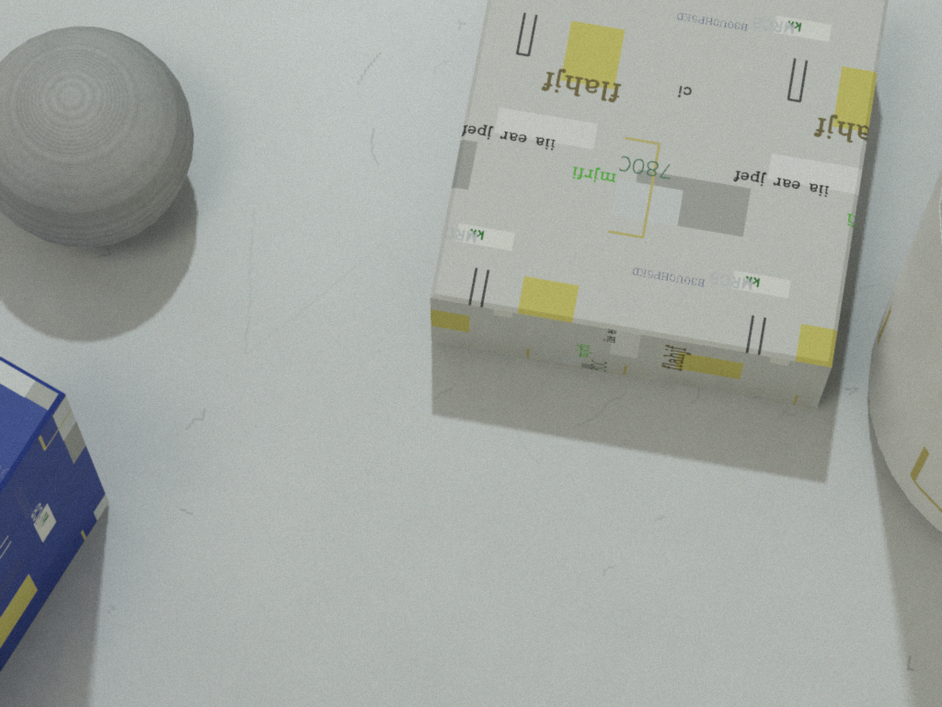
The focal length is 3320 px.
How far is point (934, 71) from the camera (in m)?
0.67
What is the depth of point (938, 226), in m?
0.55
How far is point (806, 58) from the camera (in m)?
0.64
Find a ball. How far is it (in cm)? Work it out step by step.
Position in the image: (90, 136)
Edge pixels: (97, 27), (97, 246)
Span in pixels = 246 - 27 = 219 px
Real span ~ 4.2 cm
Distance from the camera = focal length * real span / span in pixels = 3320 * 4.2 / 219 = 63.7 cm
